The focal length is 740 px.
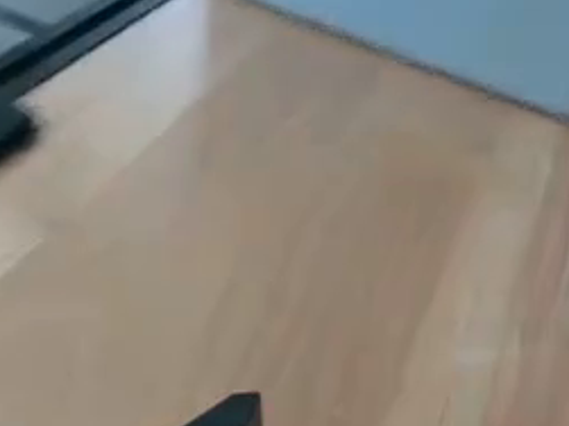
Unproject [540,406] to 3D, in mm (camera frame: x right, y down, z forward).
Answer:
(60, 45, 163)

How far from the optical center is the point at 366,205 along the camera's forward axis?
0.22 m

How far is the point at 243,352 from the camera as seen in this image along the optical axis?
0.545 ft

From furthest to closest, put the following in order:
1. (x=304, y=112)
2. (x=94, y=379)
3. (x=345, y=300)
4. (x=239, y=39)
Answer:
1. (x=239, y=39)
2. (x=304, y=112)
3. (x=345, y=300)
4. (x=94, y=379)

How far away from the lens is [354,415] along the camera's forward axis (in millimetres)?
156

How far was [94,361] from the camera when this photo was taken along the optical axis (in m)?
0.16

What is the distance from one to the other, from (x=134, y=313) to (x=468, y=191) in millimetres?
112

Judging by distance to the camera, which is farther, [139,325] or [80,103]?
[80,103]

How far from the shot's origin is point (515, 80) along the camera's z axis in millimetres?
271

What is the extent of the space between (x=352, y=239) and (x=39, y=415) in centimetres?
9.4

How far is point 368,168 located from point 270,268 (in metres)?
0.06

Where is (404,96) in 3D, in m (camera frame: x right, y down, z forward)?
(0.044, -0.042, 0.268)

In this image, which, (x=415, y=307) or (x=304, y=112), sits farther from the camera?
(x=304, y=112)

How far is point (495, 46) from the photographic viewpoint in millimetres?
268

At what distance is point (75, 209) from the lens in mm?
198

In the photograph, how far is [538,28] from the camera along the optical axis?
0.26 m

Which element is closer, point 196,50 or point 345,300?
point 345,300

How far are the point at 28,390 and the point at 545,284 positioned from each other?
0.440ft

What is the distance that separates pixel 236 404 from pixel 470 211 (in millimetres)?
139

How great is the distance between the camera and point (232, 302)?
0.584 feet

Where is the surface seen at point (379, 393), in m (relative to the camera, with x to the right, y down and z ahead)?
(0.022, 0.041, 0.162)

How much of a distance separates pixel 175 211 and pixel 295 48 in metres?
0.11

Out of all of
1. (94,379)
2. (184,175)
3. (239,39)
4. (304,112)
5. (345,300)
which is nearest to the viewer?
(94,379)
